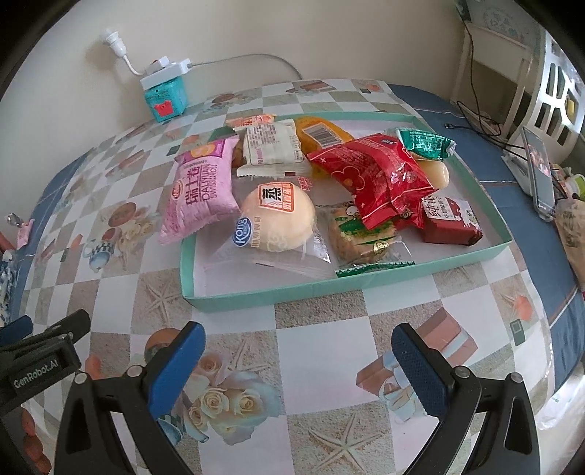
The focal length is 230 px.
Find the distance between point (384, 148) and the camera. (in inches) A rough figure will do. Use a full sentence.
Along the camera's viewing axis, point (384, 148) is 6 in out.
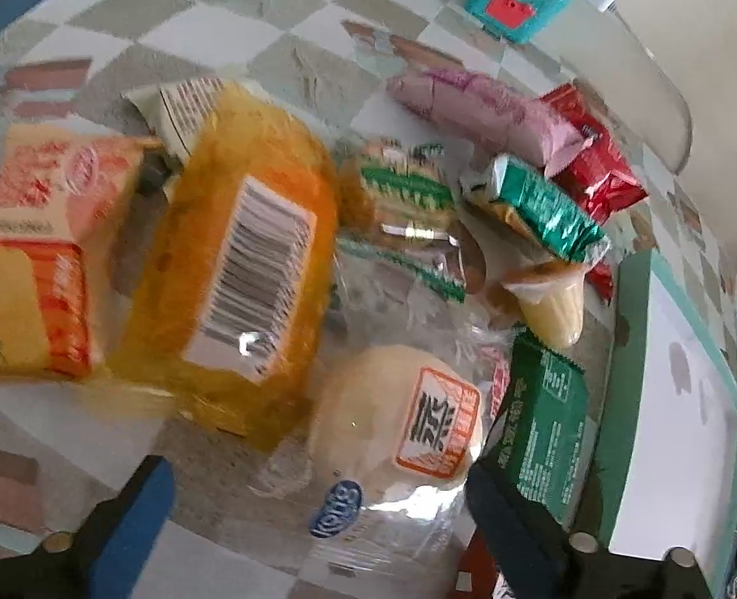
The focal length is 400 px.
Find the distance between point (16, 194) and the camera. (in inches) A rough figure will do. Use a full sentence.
Along the camera's viewing axis, point (16, 194) is 3 in out.
